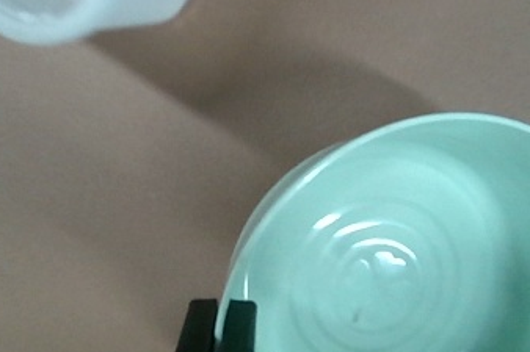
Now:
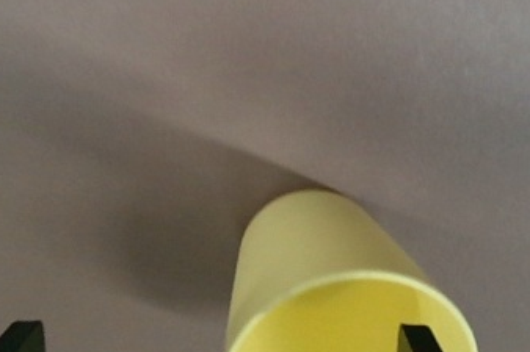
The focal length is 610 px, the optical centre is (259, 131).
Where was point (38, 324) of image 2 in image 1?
on the gripper
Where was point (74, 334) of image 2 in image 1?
out of view
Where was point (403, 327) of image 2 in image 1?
on the gripper
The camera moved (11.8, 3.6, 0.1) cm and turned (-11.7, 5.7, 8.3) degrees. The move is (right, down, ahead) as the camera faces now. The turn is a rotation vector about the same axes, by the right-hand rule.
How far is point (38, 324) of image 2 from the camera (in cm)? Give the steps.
Match in image 1: it moves with the camera, so can't triangulate
Depth: about 14.8 cm
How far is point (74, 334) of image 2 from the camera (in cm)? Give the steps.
Match in image 1: out of view, so can't triangulate
Depth: about 25.4 cm
